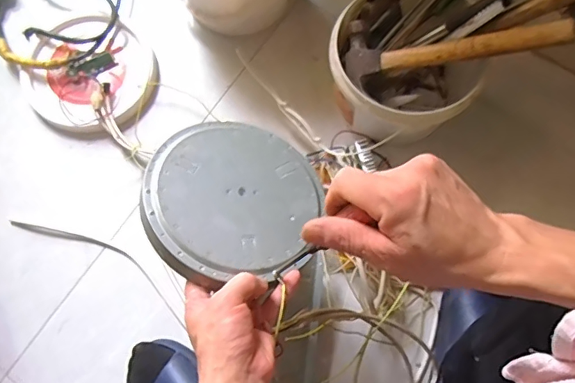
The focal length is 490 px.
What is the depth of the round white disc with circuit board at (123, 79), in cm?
84.1
